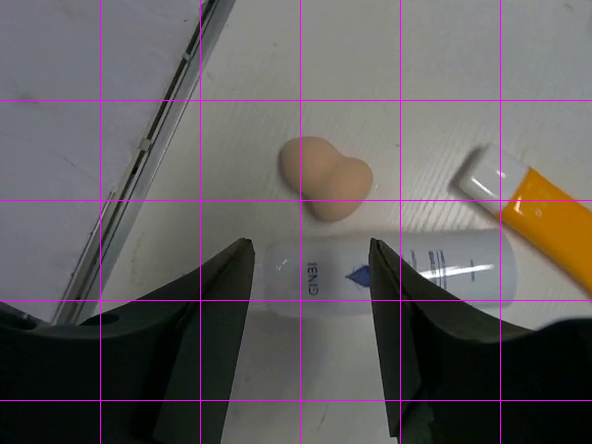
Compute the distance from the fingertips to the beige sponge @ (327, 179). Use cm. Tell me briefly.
roughly 7.1 cm

